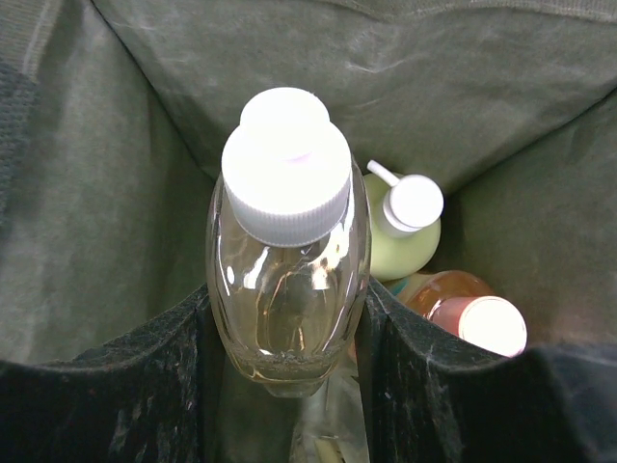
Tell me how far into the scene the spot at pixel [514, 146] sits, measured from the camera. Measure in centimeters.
19.2 centimeters
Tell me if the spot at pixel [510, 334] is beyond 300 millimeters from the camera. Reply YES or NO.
NO
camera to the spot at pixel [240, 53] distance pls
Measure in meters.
0.131 meters
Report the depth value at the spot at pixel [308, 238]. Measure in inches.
3.7 inches
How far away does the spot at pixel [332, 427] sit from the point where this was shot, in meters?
0.337 meters
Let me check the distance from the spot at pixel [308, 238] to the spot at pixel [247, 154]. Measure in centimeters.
2.5 centimeters
